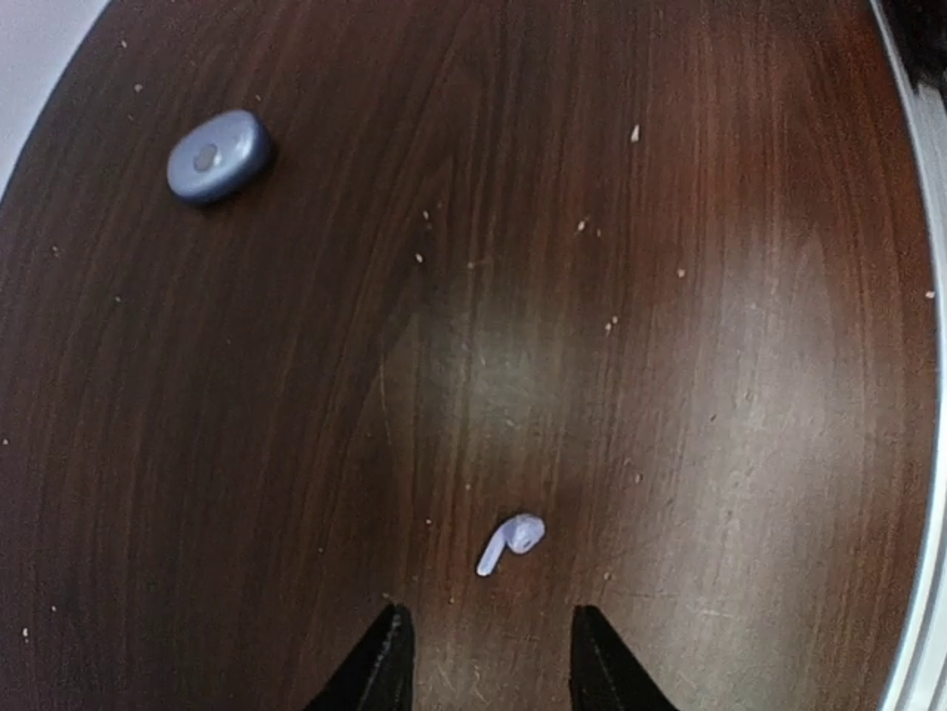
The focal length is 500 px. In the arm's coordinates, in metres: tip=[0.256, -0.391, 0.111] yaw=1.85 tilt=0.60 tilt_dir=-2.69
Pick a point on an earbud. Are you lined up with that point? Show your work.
Earbud: at (521, 532)
Where the gripper would land if it went straight down: (520, 547)
Gap right in the image: about 0.000 m
Gap up in the image: about 0.006 m
Image right, in the arm's axes = (cos(yaw), sin(yaw)) = (cos(1.85), sin(1.85)) = (-0.276, 0.961)
Image up, in the arm's axes = (-sin(yaw), cos(yaw)) = (-0.961, -0.276)
Move = gap right * image right + gap up * image up = 0.000 * (-0.276, 0.961) + 0.006 * (-0.961, -0.276) = (-0.006, -0.002) m
New position = tip + move = (0.256, -0.391) + (-0.006, -0.002) = (0.250, -0.393) m
Distance to move = sqrt((-0.006)^2 + (-0.002)^2) = 0.006 m
Lined up (within 0.02 m)? 0.006 < 0.02, so yes
